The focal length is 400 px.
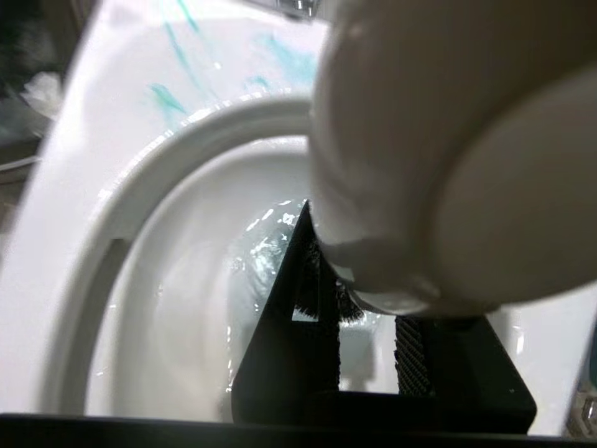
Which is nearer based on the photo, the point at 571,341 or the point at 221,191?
the point at 571,341

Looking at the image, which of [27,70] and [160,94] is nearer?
[160,94]

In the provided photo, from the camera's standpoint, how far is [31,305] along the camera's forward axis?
0.248 m

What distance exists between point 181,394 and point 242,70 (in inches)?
10.71

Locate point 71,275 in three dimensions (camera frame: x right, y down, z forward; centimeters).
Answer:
(-13.9, 3.2, 25.4)

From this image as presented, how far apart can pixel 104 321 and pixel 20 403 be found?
2.96 inches

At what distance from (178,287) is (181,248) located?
1.41 inches

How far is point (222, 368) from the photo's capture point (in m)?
0.381

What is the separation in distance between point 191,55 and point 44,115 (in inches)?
12.04

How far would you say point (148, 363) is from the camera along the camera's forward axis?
33.8 cm

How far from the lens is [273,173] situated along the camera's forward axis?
0.364 meters

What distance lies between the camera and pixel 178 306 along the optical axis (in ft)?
1.191

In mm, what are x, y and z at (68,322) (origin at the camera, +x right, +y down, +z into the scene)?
(-145, 62, 261)

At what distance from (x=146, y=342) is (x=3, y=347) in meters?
0.110

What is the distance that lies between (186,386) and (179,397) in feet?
0.037

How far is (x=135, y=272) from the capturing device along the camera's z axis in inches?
12.76

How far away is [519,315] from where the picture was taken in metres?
0.256

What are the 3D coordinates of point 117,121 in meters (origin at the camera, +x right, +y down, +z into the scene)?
(-0.118, -0.067, 0.268)

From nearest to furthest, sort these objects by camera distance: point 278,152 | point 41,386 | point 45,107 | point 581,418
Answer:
point 41,386 < point 278,152 < point 45,107 < point 581,418

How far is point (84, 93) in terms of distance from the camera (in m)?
0.271

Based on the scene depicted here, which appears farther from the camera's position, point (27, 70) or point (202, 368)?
point (27, 70)

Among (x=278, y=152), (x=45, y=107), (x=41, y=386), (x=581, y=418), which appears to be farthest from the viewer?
(x=581, y=418)

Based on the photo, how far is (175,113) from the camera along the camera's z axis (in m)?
0.270
